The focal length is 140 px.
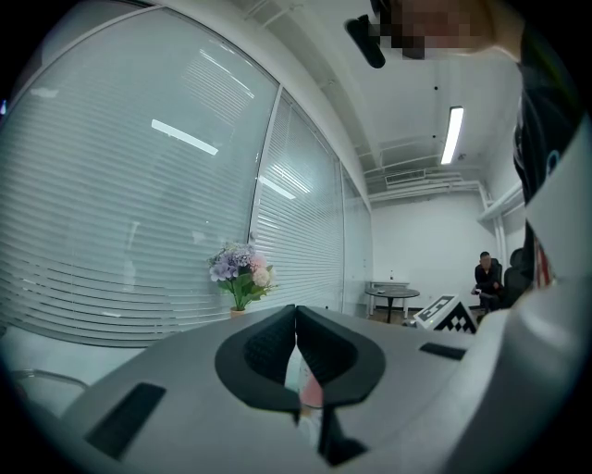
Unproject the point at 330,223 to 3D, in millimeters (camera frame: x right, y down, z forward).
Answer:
(299, -119, 1179)

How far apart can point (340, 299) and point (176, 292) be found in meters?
1.306

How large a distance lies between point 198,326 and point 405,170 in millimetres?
3914

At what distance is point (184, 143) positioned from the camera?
1.117 feet

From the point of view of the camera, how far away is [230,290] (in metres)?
0.350

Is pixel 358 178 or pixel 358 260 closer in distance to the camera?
pixel 358 260

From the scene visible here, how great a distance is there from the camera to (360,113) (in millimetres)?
1673

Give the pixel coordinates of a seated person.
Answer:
(485,274)

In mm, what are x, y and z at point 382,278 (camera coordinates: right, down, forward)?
(1896, 897, 2719)

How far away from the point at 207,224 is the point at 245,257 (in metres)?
0.208

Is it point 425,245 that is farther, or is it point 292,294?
point 425,245

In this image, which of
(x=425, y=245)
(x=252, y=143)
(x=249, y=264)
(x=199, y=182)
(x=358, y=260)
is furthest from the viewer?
(x=425, y=245)

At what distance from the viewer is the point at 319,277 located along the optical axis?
0.958m

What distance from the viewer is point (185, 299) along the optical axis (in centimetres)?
33.9

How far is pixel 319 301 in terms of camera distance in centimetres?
94.1

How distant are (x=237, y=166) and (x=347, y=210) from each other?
4.555ft

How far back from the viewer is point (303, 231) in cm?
85.1

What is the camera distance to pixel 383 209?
3.067m
